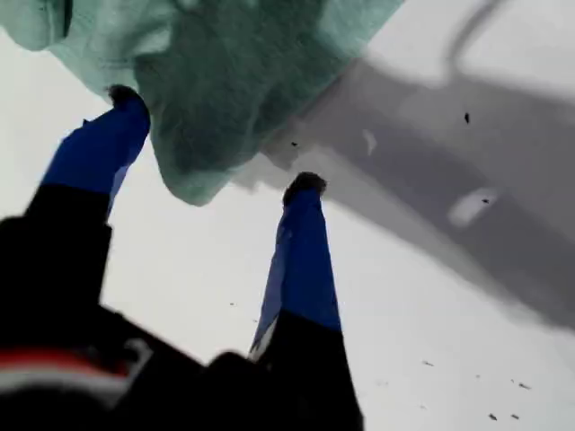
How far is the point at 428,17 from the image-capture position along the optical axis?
0.10 metres

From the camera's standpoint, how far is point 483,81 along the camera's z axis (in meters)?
0.10

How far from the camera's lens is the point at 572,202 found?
0.11 m

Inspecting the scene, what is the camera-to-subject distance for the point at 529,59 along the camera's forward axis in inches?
3.88

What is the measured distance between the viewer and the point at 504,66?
0.10 meters

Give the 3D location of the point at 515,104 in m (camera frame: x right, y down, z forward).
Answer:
(0.055, -0.026, 0.105)

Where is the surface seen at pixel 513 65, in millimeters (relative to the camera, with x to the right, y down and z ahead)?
(52, -34, 101)

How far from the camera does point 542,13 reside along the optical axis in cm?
9.3

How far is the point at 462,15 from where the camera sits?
0.323 feet

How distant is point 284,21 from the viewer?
11.3 centimetres

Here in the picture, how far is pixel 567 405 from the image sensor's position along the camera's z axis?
0.16 m

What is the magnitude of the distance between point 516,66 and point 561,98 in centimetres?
1.3

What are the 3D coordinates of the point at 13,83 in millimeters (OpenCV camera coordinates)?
(-109, -54, 179)
